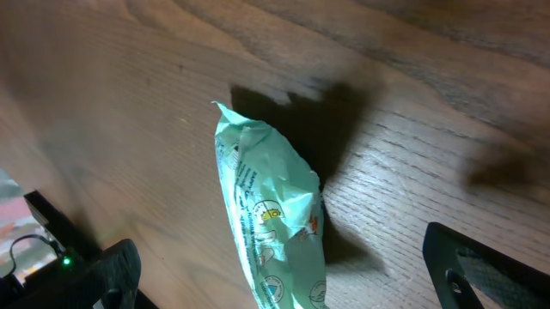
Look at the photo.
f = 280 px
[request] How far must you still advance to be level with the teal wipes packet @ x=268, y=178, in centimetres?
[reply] 3.2
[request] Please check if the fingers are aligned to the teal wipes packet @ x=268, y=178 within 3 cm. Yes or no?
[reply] yes
